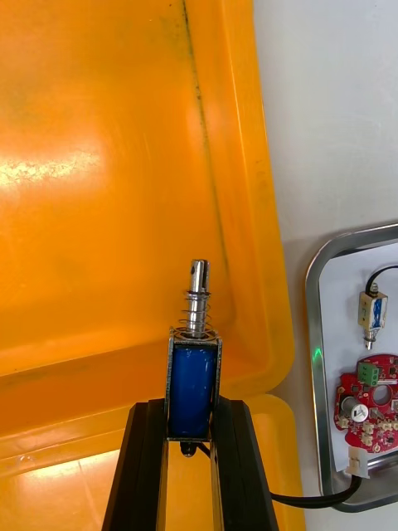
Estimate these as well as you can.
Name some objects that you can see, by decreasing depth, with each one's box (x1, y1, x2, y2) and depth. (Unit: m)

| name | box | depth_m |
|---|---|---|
| silver metal tray | [305, 224, 398, 513] | 0.295 |
| red circuit board | [334, 354, 398, 453] | 0.293 |
| orange plastic tray | [0, 395, 304, 531] | 0.277 |
| orange plastic tray | [0, 0, 294, 475] | 0.229 |

